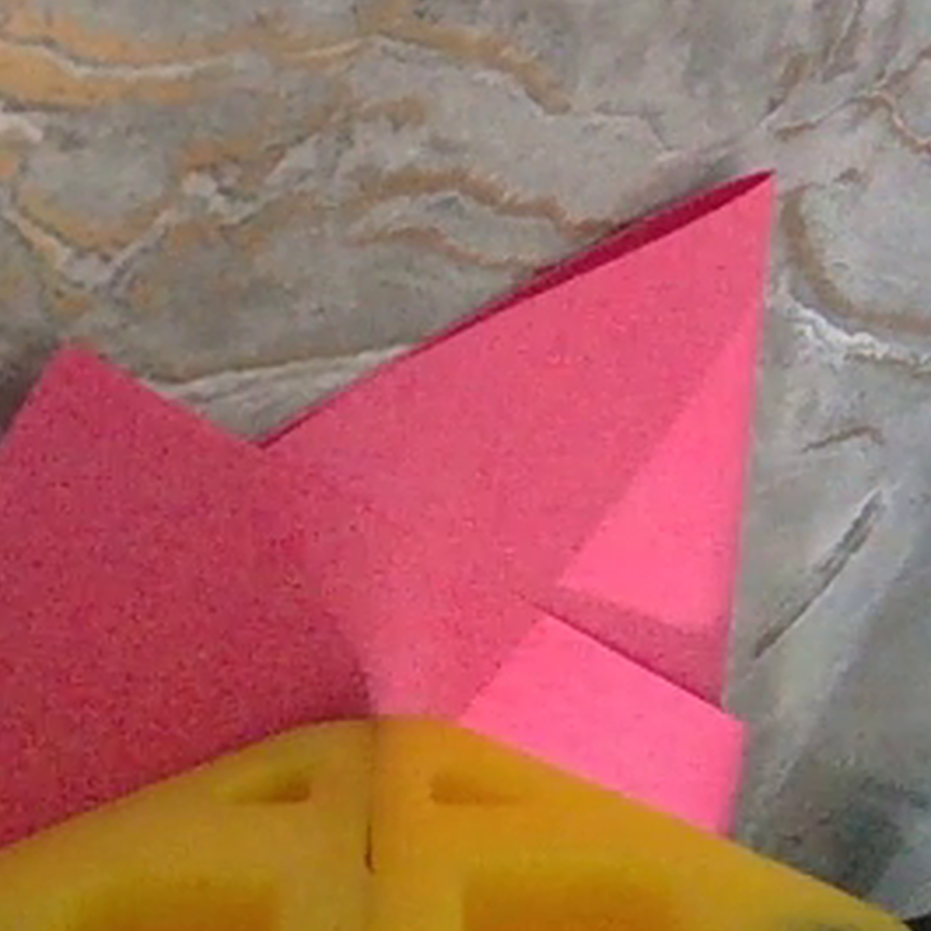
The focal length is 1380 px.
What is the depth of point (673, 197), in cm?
9.9
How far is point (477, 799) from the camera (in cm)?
7.9
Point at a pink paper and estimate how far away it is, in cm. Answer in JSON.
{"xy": [131, 610], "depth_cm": 7.4}
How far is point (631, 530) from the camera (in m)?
0.105
